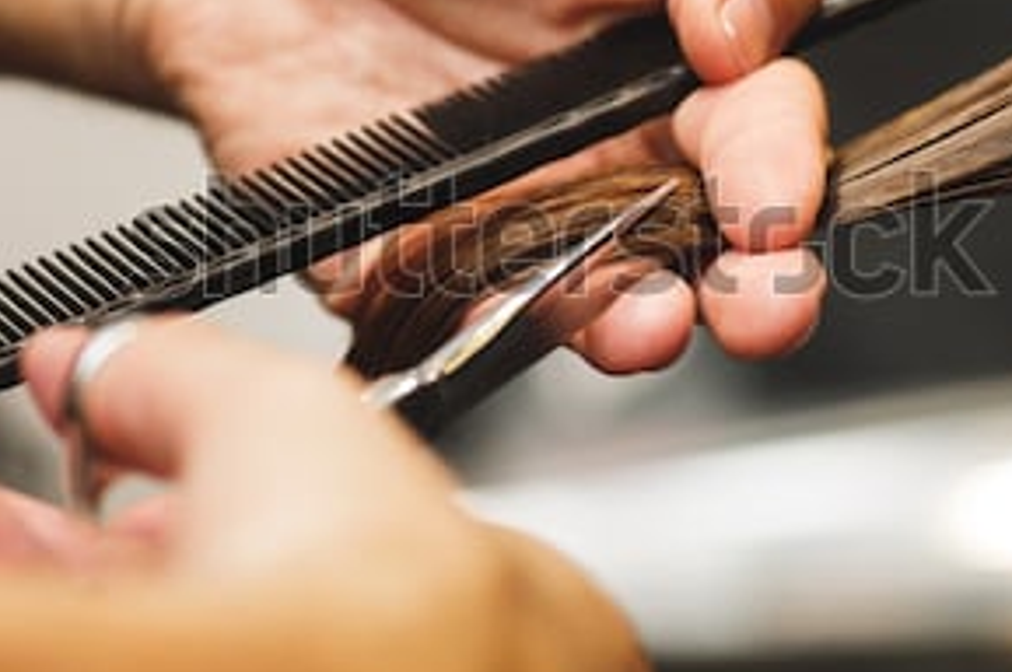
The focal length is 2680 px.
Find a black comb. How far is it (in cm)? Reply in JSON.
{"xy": [362, 183], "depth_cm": 44.6}
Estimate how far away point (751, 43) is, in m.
0.45
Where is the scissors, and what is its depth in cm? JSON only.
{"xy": [449, 362], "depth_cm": 40.1}
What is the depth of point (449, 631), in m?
0.33
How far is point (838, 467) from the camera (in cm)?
56.9
